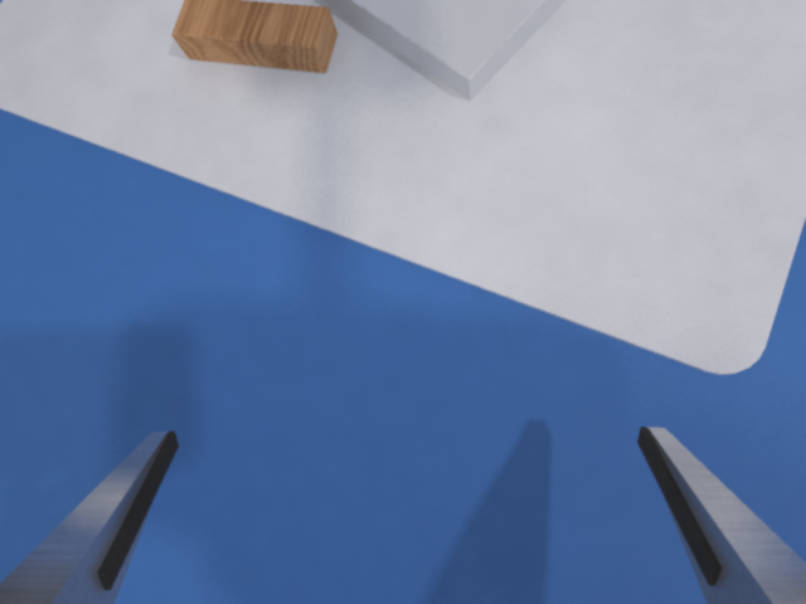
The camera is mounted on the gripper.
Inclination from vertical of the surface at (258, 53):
0 deg
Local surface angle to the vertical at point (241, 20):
90 deg
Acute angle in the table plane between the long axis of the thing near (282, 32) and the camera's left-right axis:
13 deg
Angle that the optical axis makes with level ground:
72 deg
